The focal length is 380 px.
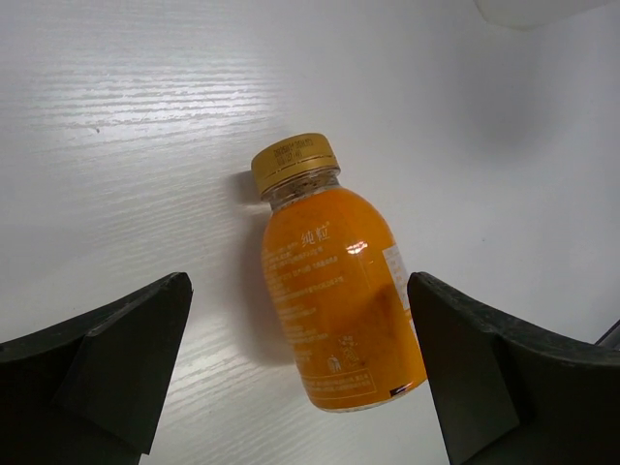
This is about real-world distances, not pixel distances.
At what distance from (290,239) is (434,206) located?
0.148 metres

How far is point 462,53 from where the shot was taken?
0.921ft

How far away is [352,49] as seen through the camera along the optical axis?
225 millimetres

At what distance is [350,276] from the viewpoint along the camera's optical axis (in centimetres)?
14.6

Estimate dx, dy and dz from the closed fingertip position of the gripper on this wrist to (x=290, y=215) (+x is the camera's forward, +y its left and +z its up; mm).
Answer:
(6, 3, 25)

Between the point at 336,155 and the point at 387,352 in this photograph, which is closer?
the point at 387,352

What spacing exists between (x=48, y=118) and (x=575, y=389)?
181 mm

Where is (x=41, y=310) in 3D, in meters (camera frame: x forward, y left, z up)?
(0.144, 0.104, -0.028)

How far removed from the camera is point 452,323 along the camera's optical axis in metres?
0.106

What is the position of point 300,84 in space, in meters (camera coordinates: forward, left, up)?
(0.206, 0.006, 0.083)

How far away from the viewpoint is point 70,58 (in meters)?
0.148

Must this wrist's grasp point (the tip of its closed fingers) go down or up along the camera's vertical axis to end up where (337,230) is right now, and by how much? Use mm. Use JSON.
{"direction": "up", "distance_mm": 19}

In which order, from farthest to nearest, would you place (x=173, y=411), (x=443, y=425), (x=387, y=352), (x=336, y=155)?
(x=336, y=155) → (x=173, y=411) → (x=387, y=352) → (x=443, y=425)

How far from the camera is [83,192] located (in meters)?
0.151

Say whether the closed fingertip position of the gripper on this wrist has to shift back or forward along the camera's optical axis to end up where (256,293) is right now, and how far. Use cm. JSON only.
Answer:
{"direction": "forward", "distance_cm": 4.3}

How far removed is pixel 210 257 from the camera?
17.9 centimetres

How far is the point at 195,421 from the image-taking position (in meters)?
0.176

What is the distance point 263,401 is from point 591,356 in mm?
162

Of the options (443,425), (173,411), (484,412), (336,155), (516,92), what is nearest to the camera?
(484,412)

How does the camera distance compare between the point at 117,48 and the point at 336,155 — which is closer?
the point at 117,48

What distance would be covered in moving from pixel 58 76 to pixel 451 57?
24.7 centimetres

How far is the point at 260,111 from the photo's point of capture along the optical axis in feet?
0.633

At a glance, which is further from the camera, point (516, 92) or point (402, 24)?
point (516, 92)

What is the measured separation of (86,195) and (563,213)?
39.9 cm

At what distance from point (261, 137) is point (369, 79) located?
8.5cm

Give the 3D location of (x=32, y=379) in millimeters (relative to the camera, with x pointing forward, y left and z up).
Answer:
(68, 51, -25)

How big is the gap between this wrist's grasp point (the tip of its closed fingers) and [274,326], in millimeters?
59
